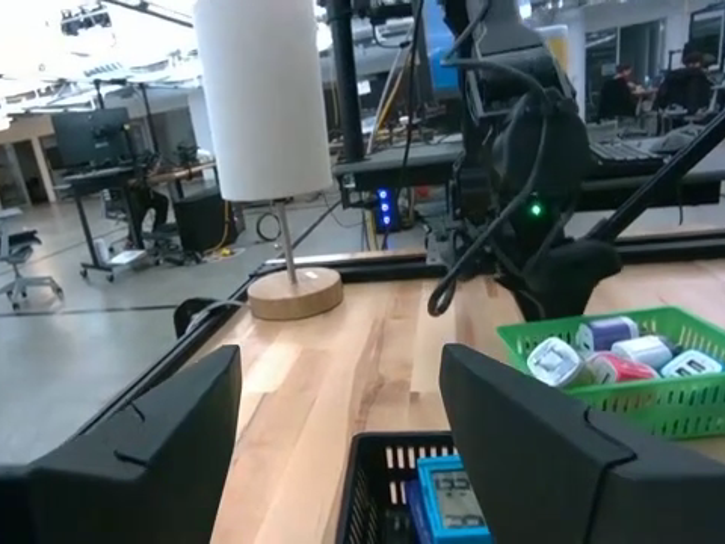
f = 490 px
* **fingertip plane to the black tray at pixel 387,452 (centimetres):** 15.5
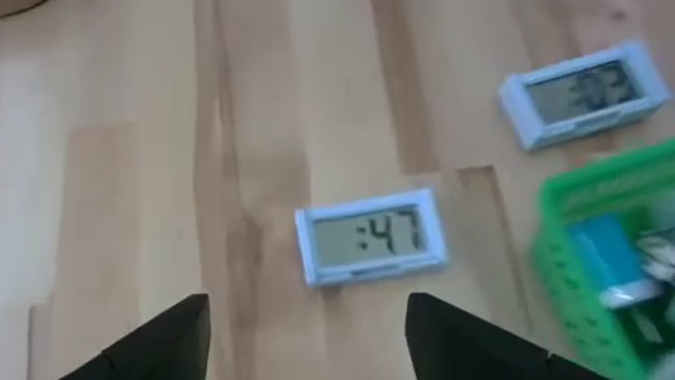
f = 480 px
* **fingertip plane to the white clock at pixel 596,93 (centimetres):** 13.2
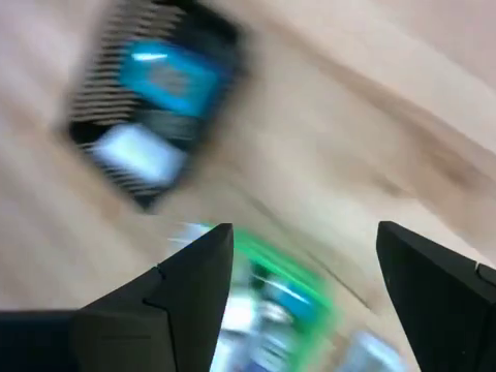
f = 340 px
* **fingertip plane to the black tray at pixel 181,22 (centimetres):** 20.1
